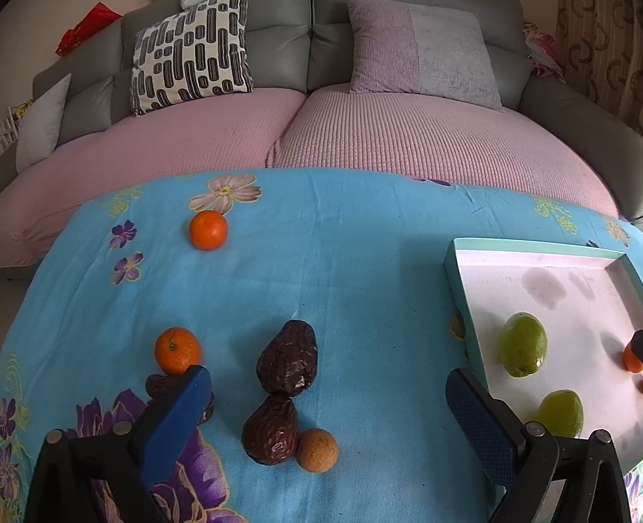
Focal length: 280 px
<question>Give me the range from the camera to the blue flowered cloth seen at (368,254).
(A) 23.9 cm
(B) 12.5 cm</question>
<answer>A</answer>
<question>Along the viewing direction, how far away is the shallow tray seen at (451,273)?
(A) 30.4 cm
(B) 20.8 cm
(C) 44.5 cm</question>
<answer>B</answer>
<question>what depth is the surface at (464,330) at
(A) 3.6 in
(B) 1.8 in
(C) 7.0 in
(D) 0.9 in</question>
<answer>C</answer>
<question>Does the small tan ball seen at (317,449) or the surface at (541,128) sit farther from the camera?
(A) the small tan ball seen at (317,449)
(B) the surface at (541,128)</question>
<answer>B</answer>
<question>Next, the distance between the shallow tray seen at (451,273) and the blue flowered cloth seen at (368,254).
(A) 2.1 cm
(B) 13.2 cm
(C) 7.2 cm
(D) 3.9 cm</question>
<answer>C</answer>
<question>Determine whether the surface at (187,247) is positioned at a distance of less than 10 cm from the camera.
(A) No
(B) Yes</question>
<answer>A</answer>
